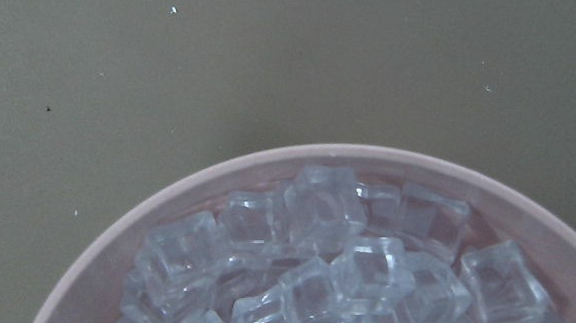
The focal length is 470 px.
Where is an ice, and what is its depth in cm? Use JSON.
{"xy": [434, 220], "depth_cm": 15.4}
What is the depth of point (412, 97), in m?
0.228
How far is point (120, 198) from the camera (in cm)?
23.3
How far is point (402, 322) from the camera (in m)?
0.140
